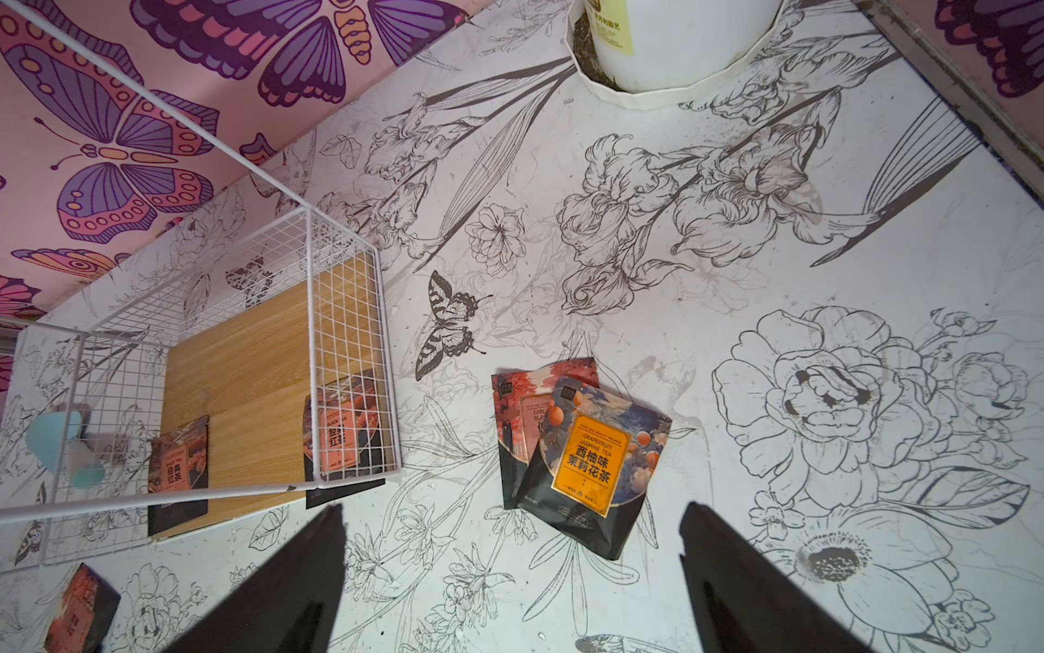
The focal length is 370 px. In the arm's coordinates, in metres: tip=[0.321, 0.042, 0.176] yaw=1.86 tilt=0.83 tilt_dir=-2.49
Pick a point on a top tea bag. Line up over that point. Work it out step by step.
Top tea bag: pixel (591, 464)
Spot straight below the gripper: (603, 479)
Offset right in the picture ≈ -0.007 m
Offset up in the picture ≈ 0.007 m
Picture right, in the arm's axes = (cos(yaw), sin(yaw)) = (cos(1.86), sin(1.86)) = (-0.285, 0.958)
Picture up, in the arm's axes = (-sin(yaw), cos(yaw)) = (-0.958, -0.285)
Move = offset right · picture right + offset up · picture up = -0.007 · (-0.285, 0.958) + 0.007 · (-0.958, -0.285) = (-0.005, -0.009) m
Goal = tip + move = (0.321, 0.042) + (-0.005, -0.009) = (0.316, 0.033) m
Distance to move = √((-0.005)² + (-0.009)²) = 0.010 m
Already lined up (within 0.02 m)? 0.010 < 0.02, so yes
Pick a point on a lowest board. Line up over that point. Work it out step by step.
Lowest board: pixel (255, 367)
Spot straight below the gripper: (603, 479)
Offset right in the picture ≈ -0.338 m
Offset up in the picture ≈ 0.084 m
Picture right, in the arm's axes = (cos(yaw), sin(yaw)) = (cos(1.86), sin(1.86)) = (-0.285, 0.958)
Picture up, in the arm's axes = (-sin(yaw), cos(yaw)) = (-0.958, -0.285)
Move = offset right · picture right + offset up · picture up = -0.338 · (-0.285, 0.958) + 0.084 · (-0.958, -0.285) = (0.016, -0.348) m
Goal = tip + move = (0.321, 0.042) + (0.016, -0.348) = (0.337, -0.306) m
Distance to move = √(0.016² + (-0.348)²) = 0.348 m
Already lined up (within 0.02 m)? 0.348 ≥ 0.02, so no
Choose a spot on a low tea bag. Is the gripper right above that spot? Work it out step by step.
Low tea bag: pixel (178, 469)
Spot straight below the gripper: (603, 479)
Offset right in the picture ≈ -0.413 m
Offset up in the picture ≈ -0.009 m (as if seen from straight overhead; perspective puts the point's pixel above the landing spot)
Picture right, in the arm's axes = (cos(yaw), sin(yaw)) = (cos(1.86), sin(1.86)) = (-0.285, 0.958)
Picture up, in the arm's axes = (-sin(yaw), cos(yaw)) = (-0.958, -0.285)
Move = offset right · picture right + offset up · picture up = -0.413 · (-0.285, 0.958) + (-0.009) · (-0.958, -0.285) = (0.126, -0.393) m
Goal = tip + move = (0.321, 0.042) + (0.126, -0.393) = (0.447, -0.351) m
Distance to move = √(0.126² + (-0.393)²) = 0.413 m
Lined up (within 0.02 m)? 0.413 ≥ 0.02, so no
